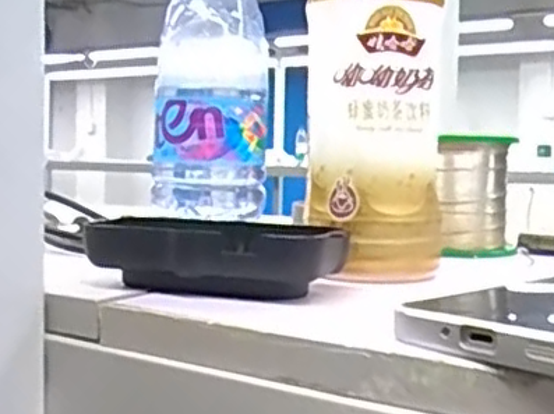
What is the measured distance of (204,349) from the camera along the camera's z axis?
0.280 meters

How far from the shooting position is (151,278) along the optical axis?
340 mm

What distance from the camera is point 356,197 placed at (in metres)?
0.363

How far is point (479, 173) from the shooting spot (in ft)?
1.557

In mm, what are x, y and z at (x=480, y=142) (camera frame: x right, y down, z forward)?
(119, -38, 473)

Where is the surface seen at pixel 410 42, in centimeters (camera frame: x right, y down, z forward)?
(6.0, -7.4, 36.1)

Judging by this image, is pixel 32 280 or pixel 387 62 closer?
pixel 32 280

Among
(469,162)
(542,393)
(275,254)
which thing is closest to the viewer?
(542,393)

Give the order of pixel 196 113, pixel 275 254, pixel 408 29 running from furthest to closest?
pixel 196 113 > pixel 408 29 > pixel 275 254

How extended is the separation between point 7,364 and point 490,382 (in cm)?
18.5

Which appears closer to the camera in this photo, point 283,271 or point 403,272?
point 283,271

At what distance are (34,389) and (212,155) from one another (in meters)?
0.351

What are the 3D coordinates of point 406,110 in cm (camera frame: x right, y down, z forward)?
(5.8, -4.3, 36.2)

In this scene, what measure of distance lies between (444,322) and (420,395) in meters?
0.023

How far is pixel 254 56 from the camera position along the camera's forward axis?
717mm

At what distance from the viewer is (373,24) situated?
35.6 centimetres

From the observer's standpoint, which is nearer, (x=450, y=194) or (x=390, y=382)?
(x=390, y=382)

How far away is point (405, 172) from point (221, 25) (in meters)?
0.364

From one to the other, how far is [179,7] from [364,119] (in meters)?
0.364

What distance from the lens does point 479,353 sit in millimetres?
231

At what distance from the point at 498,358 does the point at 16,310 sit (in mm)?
185

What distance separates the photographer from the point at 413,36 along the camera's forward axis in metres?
0.360

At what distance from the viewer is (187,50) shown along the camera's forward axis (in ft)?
2.252
